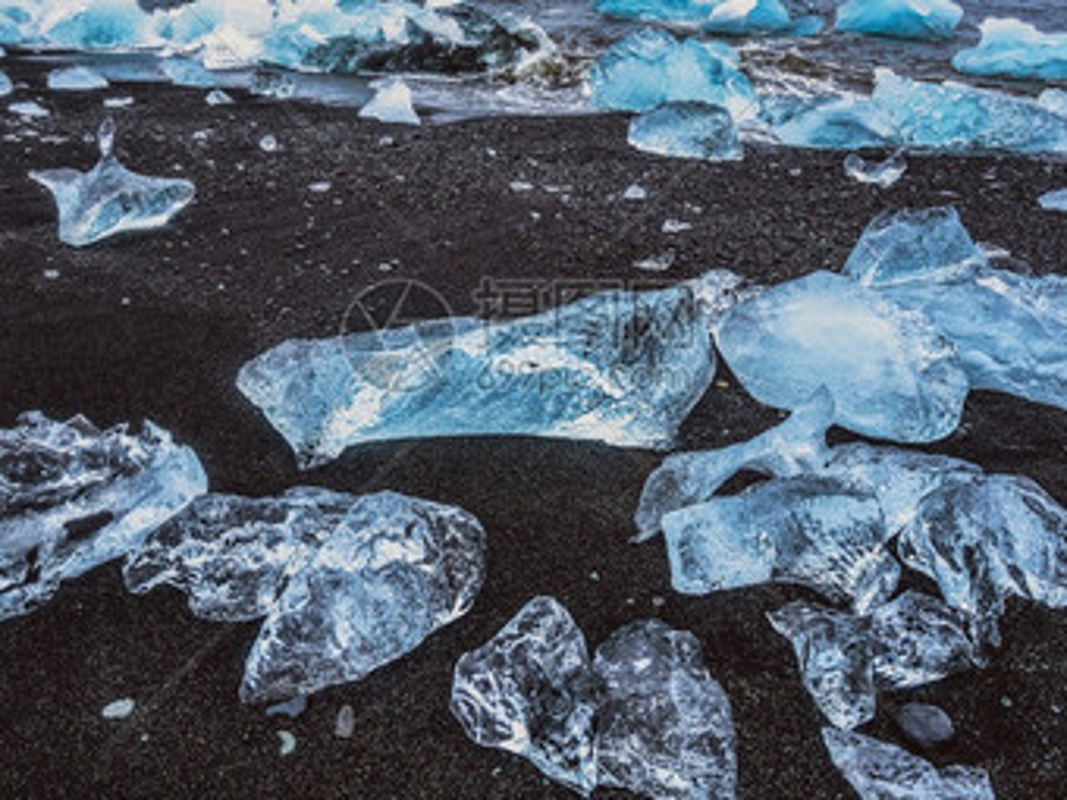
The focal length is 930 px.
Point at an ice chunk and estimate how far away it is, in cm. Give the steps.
Position in the image: (500, 374)
Endpoints: (255, 400), (707, 349)
Size in the image = √((707 - 255)² + (400 - 349)²) = 455 px
Real size ≈ 85.0 cm
Depth = focal length · real size / size in the image = 930 · 85.0 / 455 = 173.7 cm
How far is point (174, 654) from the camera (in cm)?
127.8
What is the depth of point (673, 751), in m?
1.152
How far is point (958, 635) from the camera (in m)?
1.282
